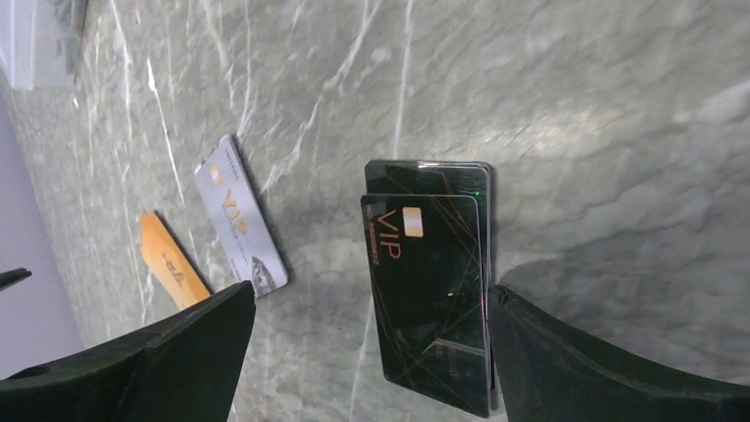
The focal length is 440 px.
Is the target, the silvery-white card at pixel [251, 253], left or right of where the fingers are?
Left
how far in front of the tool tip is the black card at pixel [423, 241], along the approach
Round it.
Approximately 0.02m
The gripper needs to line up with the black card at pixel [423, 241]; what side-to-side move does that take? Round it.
Right by 0.02m
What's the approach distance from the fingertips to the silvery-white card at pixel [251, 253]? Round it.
Approximately 0.07m
